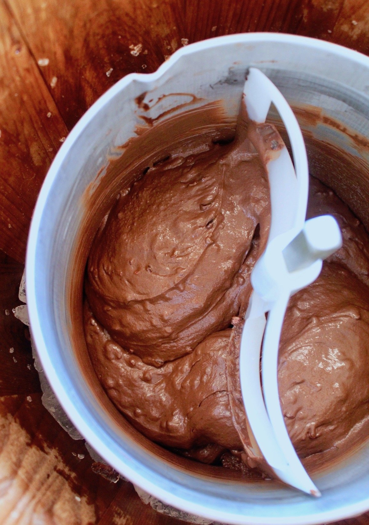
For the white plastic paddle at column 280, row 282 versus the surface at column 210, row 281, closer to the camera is the white plastic paddle at column 280, row 282.
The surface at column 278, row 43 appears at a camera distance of 204 millimetres.
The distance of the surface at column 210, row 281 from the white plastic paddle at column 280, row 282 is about 66 millimetres.
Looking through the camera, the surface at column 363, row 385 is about 253 millimetres away.
